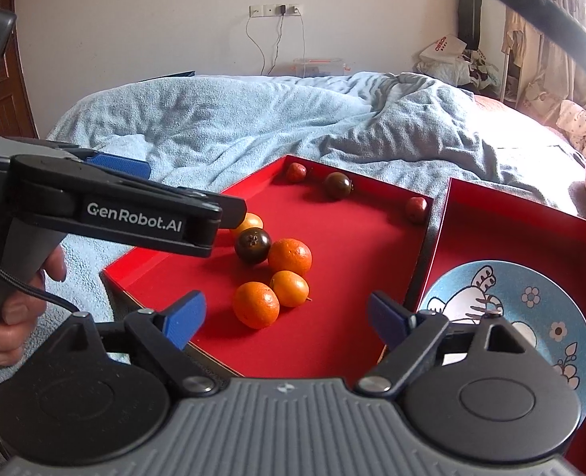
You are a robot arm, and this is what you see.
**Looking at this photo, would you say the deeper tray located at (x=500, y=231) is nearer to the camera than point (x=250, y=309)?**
nope

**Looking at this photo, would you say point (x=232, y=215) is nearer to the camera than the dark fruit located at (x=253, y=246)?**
yep

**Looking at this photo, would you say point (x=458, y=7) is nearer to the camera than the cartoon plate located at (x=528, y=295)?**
nope

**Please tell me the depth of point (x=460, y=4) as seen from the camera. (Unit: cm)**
151.2 cm

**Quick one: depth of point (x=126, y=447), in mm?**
35 mm

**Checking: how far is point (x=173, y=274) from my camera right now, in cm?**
28.4 cm

